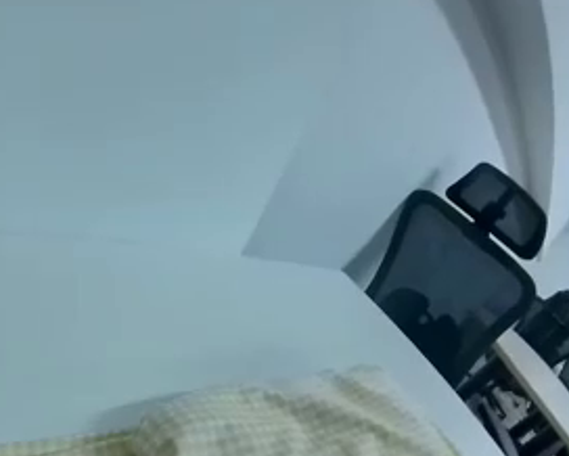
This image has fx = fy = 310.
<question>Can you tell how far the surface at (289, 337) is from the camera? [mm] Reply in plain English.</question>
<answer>Along the camera's viewing axis, the surface at (289, 337) is 289 millimetres out.</answer>
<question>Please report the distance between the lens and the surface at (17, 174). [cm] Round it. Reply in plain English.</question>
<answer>From the viewpoint of this photo, the surface at (17, 174) is 20 centimetres away.</answer>
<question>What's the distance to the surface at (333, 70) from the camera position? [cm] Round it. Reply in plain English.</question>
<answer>The distance from the camera to the surface at (333, 70) is 36 centimetres.</answer>
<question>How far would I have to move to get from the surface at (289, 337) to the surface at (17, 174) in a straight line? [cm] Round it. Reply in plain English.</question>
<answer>As the crow flies, the surface at (289, 337) to the surface at (17, 174) is 28 centimetres.</answer>
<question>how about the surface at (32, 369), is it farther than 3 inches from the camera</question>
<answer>yep</answer>
